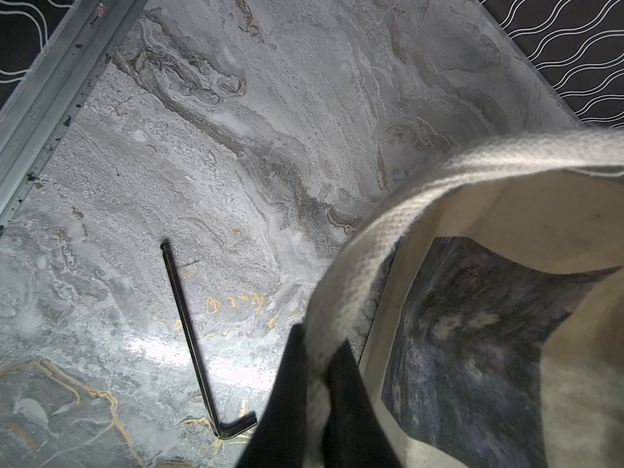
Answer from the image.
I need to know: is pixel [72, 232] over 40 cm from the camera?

No

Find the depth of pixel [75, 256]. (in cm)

23.9 cm

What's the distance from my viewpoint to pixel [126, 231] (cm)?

24.9 cm

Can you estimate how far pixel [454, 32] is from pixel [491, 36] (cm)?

7.7 cm

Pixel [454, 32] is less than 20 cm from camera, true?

No

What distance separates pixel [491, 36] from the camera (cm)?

37.9 cm

